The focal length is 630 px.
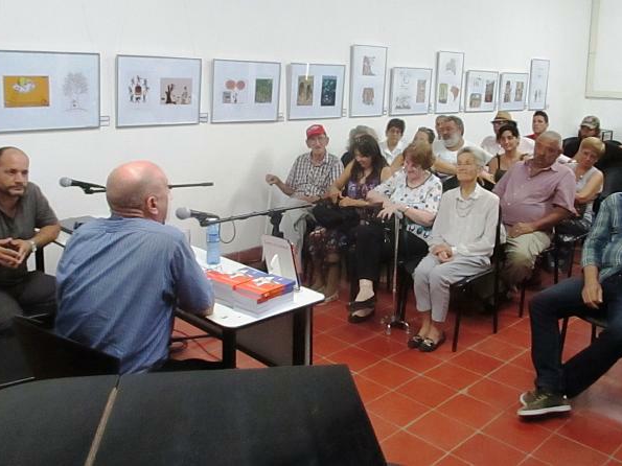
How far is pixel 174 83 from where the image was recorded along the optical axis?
470 centimetres

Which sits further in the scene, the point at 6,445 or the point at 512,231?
the point at 512,231

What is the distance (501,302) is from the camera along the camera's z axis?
4.67 m

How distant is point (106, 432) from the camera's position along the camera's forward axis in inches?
43.7

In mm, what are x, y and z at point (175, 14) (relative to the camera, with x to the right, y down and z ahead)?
(-992, -1599, 4628)

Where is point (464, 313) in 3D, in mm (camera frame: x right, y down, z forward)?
(1089, 574, 4510)

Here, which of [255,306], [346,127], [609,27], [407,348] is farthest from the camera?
[609,27]

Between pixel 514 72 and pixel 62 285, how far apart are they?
23.5ft

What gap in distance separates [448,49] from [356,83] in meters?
1.56

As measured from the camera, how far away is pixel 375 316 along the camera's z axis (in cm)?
444

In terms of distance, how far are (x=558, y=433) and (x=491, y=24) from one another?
5.74 meters

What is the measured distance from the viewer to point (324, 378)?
50.2 inches

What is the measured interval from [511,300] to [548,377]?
1675mm

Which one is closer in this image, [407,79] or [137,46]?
[137,46]

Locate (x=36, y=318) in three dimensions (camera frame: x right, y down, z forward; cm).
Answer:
(-112, 35, 257)

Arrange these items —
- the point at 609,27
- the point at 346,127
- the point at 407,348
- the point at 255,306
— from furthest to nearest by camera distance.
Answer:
the point at 609,27 > the point at 346,127 > the point at 407,348 > the point at 255,306

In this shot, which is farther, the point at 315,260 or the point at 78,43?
the point at 315,260

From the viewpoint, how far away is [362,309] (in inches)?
171

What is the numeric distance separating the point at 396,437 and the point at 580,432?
87cm

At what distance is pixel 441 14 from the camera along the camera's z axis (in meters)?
6.79

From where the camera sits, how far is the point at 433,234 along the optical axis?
4109 millimetres

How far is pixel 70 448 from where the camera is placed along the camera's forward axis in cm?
106

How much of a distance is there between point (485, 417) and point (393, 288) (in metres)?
1.45
